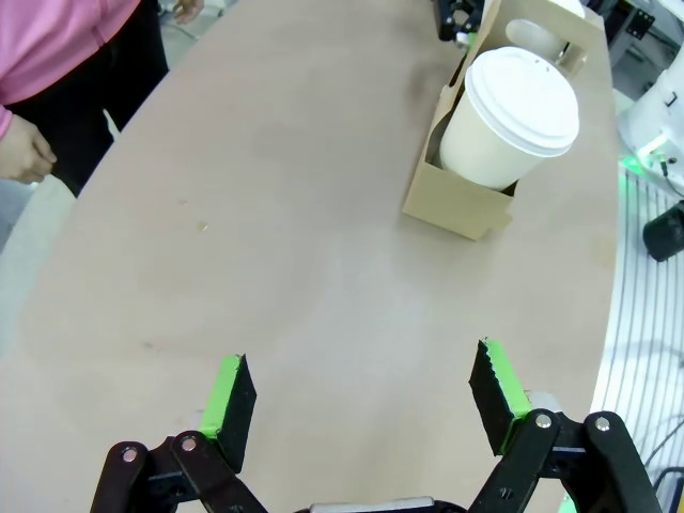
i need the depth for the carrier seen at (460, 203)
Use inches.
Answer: Approximately 13.1in.
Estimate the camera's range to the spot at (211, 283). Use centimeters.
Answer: Approximately 35.6cm.
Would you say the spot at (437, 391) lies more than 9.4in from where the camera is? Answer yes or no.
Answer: yes
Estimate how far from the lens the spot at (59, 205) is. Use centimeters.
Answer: It's about 130.6cm away.
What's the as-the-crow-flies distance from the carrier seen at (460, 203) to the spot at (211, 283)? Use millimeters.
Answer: I'd say 243mm.
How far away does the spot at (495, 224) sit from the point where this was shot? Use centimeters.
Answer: Roughly 34.1cm from the viewpoint.
